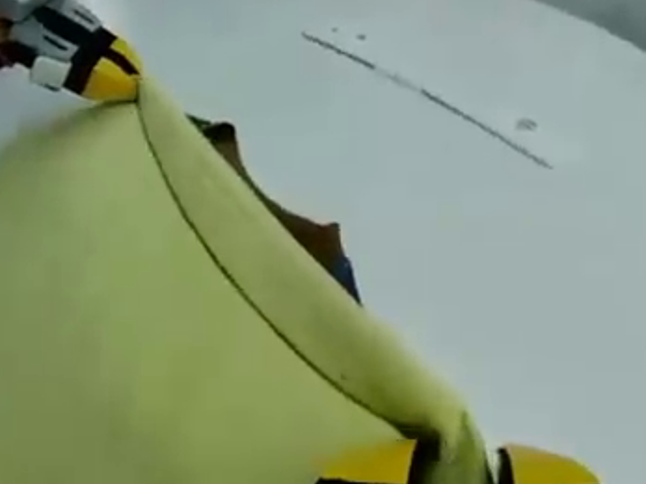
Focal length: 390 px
quick q: the spot at x=574, y=53 farther from cam than the spot at x=442, y=147? (yes/no)

yes

How much more distant than the spot at x=207, y=164 is the spot at x=611, y=17? No need to be exact.

Roughly 388 mm.

What's the distance to the spot at x=185, y=203 from the camera position? No need to be exact.

Looks like 193 mm.

Depth reading at the spot at x=509, y=265? No need to be exact.

The depth is 168 mm.

Compute the depth of the spot at x=449, y=177 in camera coordinates. No need to be exact.

It's about 212 mm away.

How long would a straight line from the spot at x=574, y=53 to the spot at x=442, y=147 be? No need to be exact.

362 mm or so.

